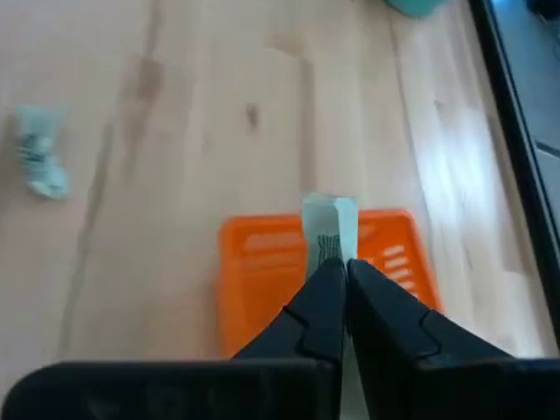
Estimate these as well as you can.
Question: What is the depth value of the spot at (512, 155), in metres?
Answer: 0.391 m.

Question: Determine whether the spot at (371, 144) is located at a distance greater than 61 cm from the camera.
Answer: No.

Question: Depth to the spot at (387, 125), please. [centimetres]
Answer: 32.9 cm from the camera.

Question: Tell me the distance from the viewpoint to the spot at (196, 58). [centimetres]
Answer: The spot at (196, 58) sits about 27.2 cm away.

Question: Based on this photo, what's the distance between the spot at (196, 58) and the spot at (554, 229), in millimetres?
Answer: About 340 mm apart.

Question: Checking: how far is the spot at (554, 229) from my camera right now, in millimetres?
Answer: About 351 mm.

